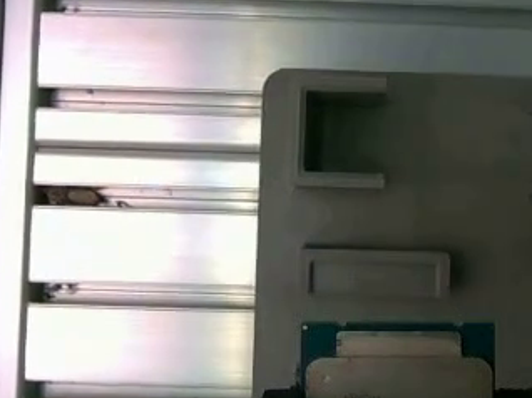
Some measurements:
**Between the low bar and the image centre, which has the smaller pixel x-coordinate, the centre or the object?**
the centre

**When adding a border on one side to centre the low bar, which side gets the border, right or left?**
right

